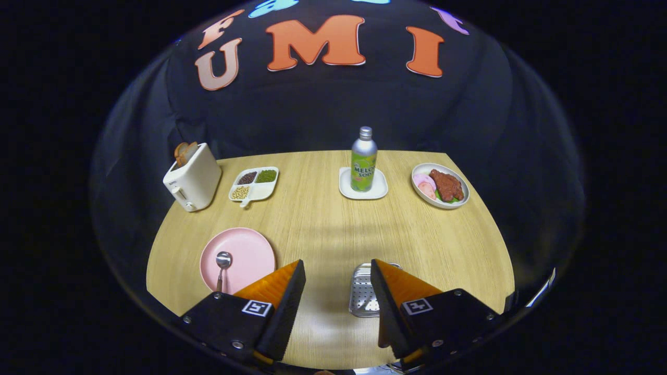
**From this vantage point, how far off is the pink plate at pixel (250, 250)? Use inches. Reply in plain English.**
Looks like 13.2 inches.

**Could you estimate how far the white toaster at pixel (193, 177) is from the camera? Use inches. Reply in plain English.**
Its depth is about 13.9 inches.

**the depth at the green soda bottle at pixel (363, 160)? Use inches. Reply in plain English.**
That's 15.4 inches.

**Work out whether the small white tray at pixel (346, 188) or the metal spoon at pixel (222, 267) is the more distant one. Reply in plain English.**
The small white tray lies farther out.

